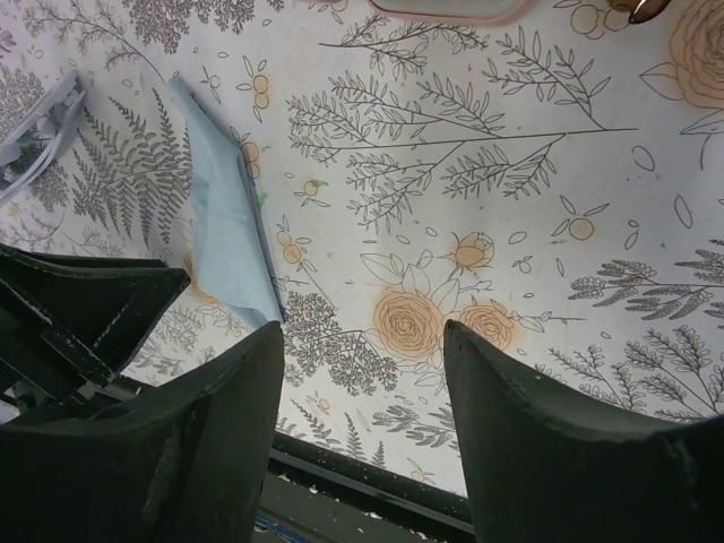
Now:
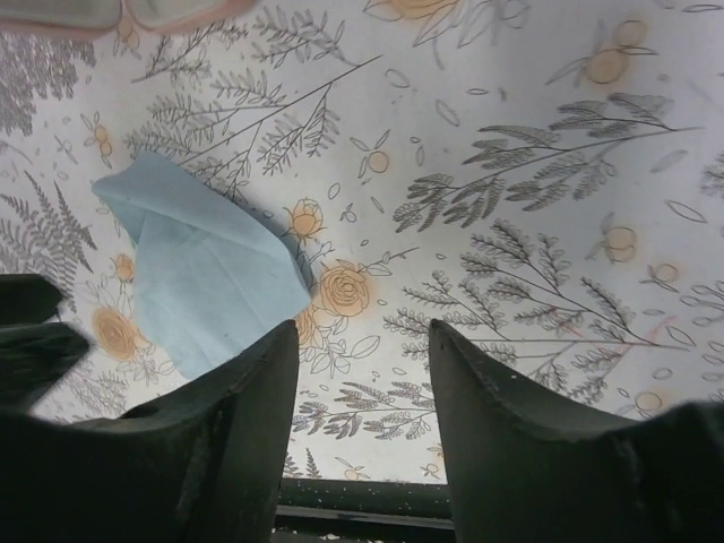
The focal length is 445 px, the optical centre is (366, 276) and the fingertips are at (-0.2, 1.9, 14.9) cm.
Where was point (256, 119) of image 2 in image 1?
[458, 137]
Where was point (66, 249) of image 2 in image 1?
[176, 181]
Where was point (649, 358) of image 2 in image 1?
out of view
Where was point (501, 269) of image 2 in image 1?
[664, 368]
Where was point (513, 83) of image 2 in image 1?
out of view
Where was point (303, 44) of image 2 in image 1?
[550, 83]
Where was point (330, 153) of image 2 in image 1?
[530, 201]
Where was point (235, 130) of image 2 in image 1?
[428, 139]
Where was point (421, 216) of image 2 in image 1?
[603, 294]
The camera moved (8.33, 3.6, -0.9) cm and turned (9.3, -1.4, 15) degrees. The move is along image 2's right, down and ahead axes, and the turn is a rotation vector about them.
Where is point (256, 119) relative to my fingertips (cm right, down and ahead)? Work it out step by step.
Same point in image 1: (458, 137)
Lens distortion: small
With the camera's turn undone = (458, 137) rotated by (-9.3, 1.4, -15) degrees = (437, 192)
Disparity in x = 437 - 256 = 181 px
Pixels from centre = 437 - 366 = 71 px
Depth = (focal length · move right - pixels from centre · move ahead) / disparity = (445 · 8.33 - 71 · (-0.9)) / 181 = (3706.85 - (-63.9)) / 181 = 3770.75 / 181 = 20.8 cm
Right of the camera = (x - centre x) · depth / focal length = (256 - 366) · 20.8 / 445 = -5.1 cm
Down from the camera = (y - centre y) · depth / focal length = (119 - 276) · 20.8 / 445 = -7.3 cm
From the fingertips = (right, down, depth) - fingertips = (-5.1, -7.3, 20.8) - (-0.2, 1.9, 14.9) = (-4.9, -9.2, 5.9) cm
Would closing now pinch that exact spot? no
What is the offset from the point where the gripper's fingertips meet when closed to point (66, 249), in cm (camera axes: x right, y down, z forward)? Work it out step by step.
Same point in image 1: (176, 181)
Lens distortion: small
With the camera's turn undone = (176, 181) rotated by (-9.3, 1.4, -15) degrees = (182, 304)
Disparity in x = 182 - 66 = 116 px
Pixels from centre = 182 - 366 = -184 px
Depth = (focal length · move right - pixels from centre · move ahead) / disparity = (445 · 8.33 - (-184) · (-0.9)) / 116 = (3706.85 - 165.6) / 116 = 3541.25 / 116 = 30.5 cm
Right of the camera ≈ -20.9 cm
Down from the camera ≈ -1.9 cm
From the fingertips = (right, down, depth) - fingertips = (-20.9, -1.9, 30.5) - (-0.2, 1.9, 14.9) = (-20.7, -3.8, 15.6) cm
Would closing now pinch that exact spot? no
